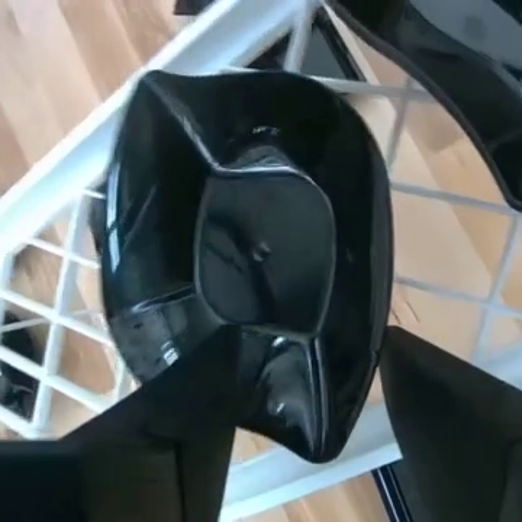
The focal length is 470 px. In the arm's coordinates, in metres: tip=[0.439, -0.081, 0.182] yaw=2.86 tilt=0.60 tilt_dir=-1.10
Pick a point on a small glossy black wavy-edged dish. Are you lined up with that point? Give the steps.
Small glossy black wavy-edged dish: at (242, 313)
Going straight down, the gripper lands at: (313, 343)
Offset right in the image ~ -0.016 m
Offset up in the image ~ 0.007 m
Image right, in the arm's axes = (cos(yaw), sin(yaw)) = (cos(2.86), sin(2.86)) = (-0.961, 0.278)
Image up, in the arm's axes = (-sin(yaw), cos(yaw)) = (-0.278, -0.961)
Move = offset right * image right + offset up * image up = -0.016 * (-0.961, 0.278) + 0.007 * (-0.278, -0.961) = (0.013, -0.011) m
Goal = tip + move = (0.439, -0.081) + (0.013, -0.011) = (0.452, -0.092) m
Length of the move = sqrt(0.013**2 + (-0.011)**2) = 0.017 m
Lined up (within 0.02 m)? 0.017 < 0.02, so yes
